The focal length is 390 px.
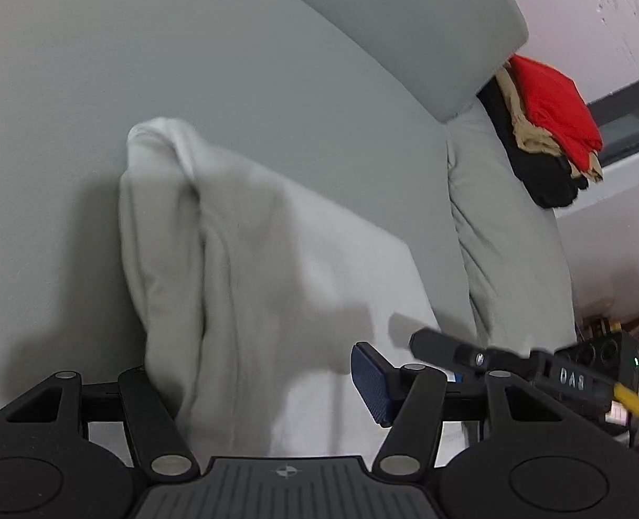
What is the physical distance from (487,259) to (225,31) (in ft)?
1.251

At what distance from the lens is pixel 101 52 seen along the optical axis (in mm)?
145

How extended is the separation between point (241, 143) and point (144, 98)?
59mm

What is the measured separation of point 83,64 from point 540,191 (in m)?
0.613

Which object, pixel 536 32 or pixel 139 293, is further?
pixel 536 32

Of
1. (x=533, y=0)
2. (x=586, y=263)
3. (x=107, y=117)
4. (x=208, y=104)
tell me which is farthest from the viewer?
(x=586, y=263)

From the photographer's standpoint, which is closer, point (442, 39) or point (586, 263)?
point (442, 39)

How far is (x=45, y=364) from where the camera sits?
0.096m

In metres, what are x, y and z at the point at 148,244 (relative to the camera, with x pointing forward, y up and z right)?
(0.116, 0.005, -0.054)

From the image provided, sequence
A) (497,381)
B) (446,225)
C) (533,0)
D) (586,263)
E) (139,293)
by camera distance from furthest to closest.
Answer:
(586,263) > (533,0) > (446,225) > (139,293) > (497,381)

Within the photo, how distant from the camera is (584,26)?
0.528 m

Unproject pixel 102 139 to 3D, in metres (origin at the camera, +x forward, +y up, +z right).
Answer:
(0.134, 0.048, -0.086)

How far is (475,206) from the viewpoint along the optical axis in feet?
1.595

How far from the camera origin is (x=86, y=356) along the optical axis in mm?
109

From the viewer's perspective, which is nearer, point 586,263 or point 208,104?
point 208,104

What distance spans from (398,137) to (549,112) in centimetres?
34.4

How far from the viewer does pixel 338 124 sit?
29.2 cm

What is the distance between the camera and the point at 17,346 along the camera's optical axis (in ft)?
0.293

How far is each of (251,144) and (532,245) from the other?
0.437m

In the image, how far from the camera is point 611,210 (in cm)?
109.8

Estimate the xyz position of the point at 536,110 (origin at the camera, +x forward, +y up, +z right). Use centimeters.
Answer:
(51.2, 23.0, 34.3)

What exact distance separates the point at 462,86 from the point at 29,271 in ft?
1.926

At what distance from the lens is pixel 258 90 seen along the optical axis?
0.750 ft
